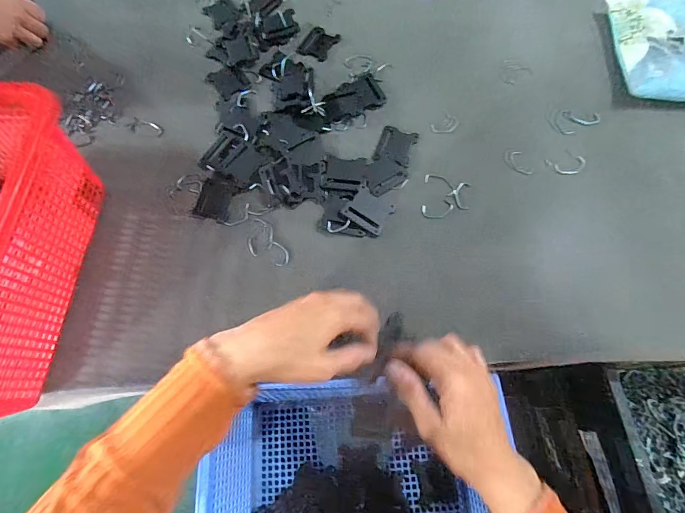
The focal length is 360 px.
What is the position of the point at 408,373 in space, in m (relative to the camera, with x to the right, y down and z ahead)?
(0.055, 0.098, 0.295)

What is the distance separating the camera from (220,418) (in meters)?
0.25

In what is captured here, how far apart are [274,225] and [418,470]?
13.26 inches

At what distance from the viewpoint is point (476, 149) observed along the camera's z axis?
1.386 feet

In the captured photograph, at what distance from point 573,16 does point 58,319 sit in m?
0.74

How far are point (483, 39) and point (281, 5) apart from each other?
0.961 feet

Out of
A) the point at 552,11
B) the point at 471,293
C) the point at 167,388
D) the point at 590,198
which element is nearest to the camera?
the point at 167,388

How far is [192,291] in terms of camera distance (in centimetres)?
38.2

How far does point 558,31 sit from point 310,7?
0.35 meters

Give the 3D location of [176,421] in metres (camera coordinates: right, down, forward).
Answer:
(-0.109, 0.108, 0.233)

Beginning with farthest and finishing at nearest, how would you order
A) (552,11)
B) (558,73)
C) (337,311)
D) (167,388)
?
(552,11) → (558,73) → (337,311) → (167,388)

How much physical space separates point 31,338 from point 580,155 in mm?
603

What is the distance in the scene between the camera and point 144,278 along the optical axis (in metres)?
0.39

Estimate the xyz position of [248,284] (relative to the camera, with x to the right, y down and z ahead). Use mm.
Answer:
(-101, 30, 383)

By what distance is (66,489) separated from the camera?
224mm

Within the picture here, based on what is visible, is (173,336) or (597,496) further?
(597,496)

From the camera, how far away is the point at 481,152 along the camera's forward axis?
0.42m

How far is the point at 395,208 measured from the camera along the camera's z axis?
15.75 inches

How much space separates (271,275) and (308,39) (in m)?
0.35

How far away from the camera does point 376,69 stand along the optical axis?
47.2 cm

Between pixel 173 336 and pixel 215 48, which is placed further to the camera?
pixel 215 48

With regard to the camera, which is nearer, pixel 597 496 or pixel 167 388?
pixel 167 388

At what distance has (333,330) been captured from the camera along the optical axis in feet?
0.93
